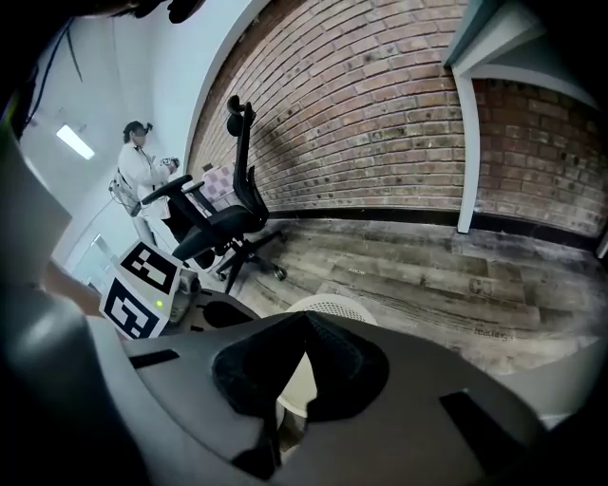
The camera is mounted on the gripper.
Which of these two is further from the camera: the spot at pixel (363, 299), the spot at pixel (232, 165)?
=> the spot at pixel (232, 165)
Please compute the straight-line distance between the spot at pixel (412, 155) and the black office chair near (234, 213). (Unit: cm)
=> approx. 95.7 cm
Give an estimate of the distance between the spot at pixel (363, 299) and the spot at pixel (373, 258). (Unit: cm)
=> approx. 22.4 cm
